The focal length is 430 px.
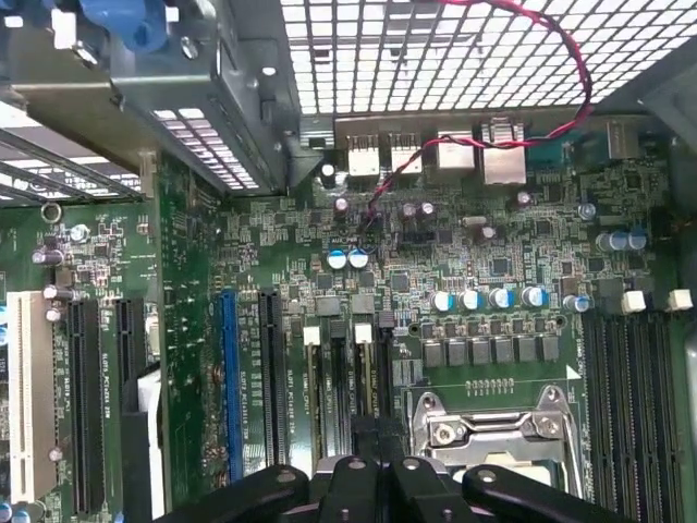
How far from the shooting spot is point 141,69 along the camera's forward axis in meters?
0.08

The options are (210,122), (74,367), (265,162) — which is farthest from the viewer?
(74,367)

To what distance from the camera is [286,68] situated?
12.2 cm

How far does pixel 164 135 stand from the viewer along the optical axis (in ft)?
0.37

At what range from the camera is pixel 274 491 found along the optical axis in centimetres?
10.1

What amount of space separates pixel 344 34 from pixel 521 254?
130mm

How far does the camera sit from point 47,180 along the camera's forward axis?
15.7cm

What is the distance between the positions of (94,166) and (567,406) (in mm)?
213

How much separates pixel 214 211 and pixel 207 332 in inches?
1.93

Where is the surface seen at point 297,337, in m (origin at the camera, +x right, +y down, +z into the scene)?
(-0.022, 0.031, 0.191)

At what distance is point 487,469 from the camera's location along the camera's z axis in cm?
11.4

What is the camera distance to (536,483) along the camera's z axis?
105 millimetres

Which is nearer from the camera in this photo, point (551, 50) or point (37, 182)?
point (551, 50)

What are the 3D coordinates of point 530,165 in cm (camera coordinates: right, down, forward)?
(8.4, -4.7, 19.6)

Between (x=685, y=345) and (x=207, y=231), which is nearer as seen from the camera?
(x=207, y=231)

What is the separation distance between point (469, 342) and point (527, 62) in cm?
11.4

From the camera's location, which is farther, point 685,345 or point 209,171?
point 685,345

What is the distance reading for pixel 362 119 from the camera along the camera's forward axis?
0.16 m

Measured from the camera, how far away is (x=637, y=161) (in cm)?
19.9

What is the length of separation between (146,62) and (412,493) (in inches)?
4.37

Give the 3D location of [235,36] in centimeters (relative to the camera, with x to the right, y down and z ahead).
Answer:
(-2.6, -5.4, 9.9)

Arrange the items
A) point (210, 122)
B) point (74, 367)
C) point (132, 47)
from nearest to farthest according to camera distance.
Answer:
point (132, 47) → point (210, 122) → point (74, 367)

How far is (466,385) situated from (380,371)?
40mm
